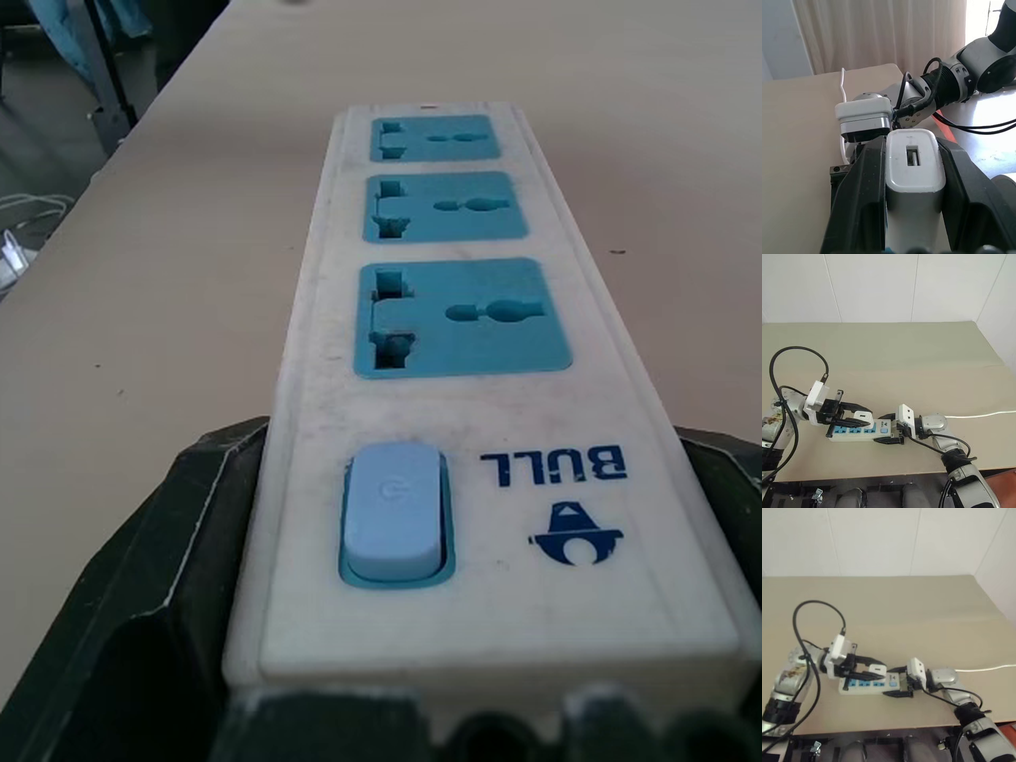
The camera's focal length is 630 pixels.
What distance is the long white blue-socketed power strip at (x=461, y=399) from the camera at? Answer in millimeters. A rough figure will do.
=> 86 mm.
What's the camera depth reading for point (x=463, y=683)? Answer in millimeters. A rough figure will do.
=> 61 mm.
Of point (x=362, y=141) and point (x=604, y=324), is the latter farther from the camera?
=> No.
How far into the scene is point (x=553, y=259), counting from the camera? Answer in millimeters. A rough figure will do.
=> 114 mm.
